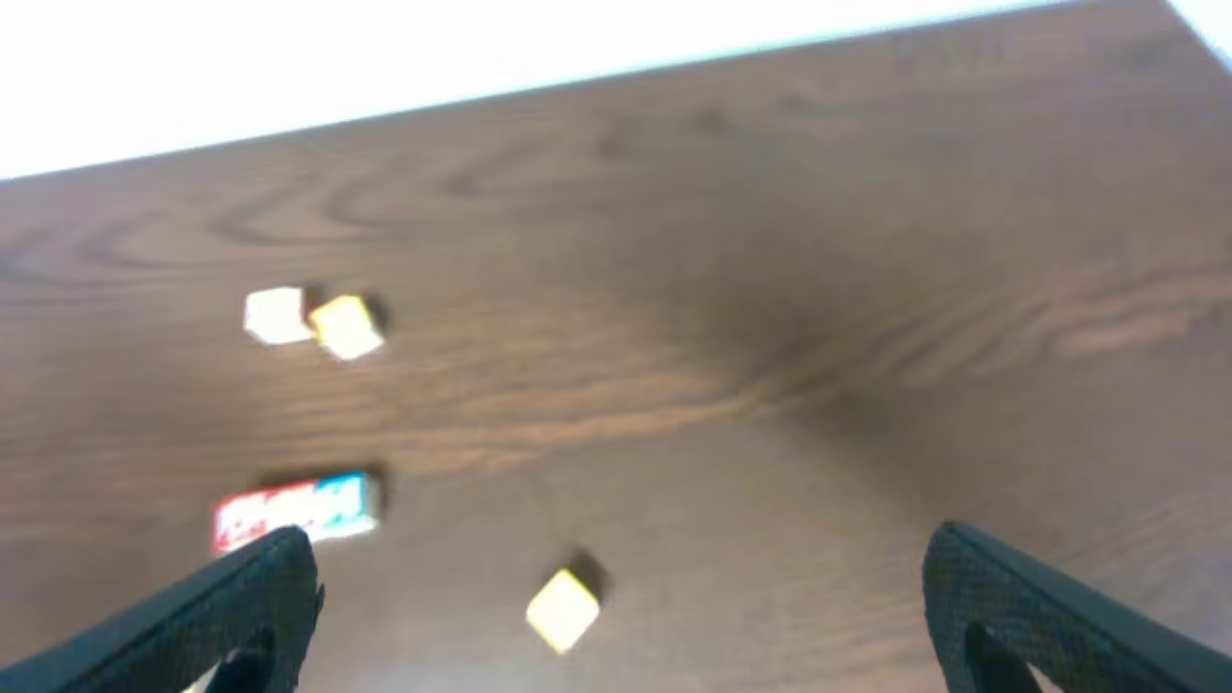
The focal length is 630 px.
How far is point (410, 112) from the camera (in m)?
0.58
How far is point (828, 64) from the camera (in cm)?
57.5
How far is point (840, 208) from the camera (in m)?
0.50
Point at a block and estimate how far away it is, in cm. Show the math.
Pixel: (563, 613)
Edge pixels: (541, 635), (585, 587)
Apparent size = sqrt((585 - 541)**2 + (635 - 587)**2) = 65 px
Real size ~ 3.6 cm
Depth = focal length * real size / apparent size = 630 * 3.6 / 65 = 34.9 cm
